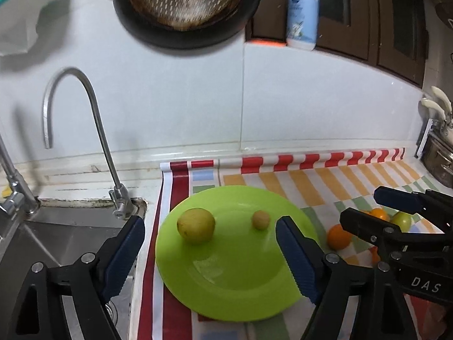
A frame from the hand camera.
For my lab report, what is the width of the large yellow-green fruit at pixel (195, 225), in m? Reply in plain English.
Looks like 0.048 meters.
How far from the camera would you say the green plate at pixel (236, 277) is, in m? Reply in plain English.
About 0.214 meters.
